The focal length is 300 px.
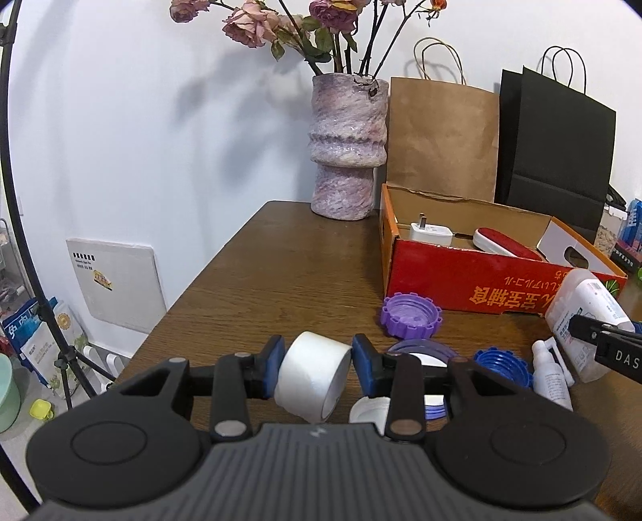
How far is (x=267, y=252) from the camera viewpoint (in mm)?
377

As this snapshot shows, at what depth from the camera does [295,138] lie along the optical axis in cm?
54.8

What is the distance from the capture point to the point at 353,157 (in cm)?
42.7

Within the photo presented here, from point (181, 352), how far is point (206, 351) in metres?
0.021

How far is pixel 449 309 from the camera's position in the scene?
0.924 feet

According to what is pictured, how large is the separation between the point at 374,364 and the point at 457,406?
0.039 meters

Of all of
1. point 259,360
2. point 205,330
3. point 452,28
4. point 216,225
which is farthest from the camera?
point 216,225

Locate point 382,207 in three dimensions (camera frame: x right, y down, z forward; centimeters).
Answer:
(8.2, -7.7, 37.8)

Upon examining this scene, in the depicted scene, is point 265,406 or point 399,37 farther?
point 399,37

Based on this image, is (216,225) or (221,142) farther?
(216,225)

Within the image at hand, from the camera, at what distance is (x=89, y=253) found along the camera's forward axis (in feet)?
2.458

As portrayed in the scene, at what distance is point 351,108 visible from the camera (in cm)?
39.3

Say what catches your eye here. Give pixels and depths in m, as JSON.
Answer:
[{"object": "white plug adapter", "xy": [431, 233], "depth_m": 0.328}, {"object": "box", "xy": [482, 281], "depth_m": 0.258}, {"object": "vase", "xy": [349, 144], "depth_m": 0.422}, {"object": "white tape roll", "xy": [311, 377], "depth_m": 0.124}, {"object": "blue cap", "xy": [504, 363], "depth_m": 0.194}, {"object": "small white bottle", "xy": [552, 375], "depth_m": 0.163}]

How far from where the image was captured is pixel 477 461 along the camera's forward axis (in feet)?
0.143

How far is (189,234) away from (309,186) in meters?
0.322

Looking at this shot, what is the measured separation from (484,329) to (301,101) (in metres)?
0.497

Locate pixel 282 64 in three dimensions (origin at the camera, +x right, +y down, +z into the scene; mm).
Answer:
(-72, -391, 479)

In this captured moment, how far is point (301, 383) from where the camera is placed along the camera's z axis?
0.405 ft
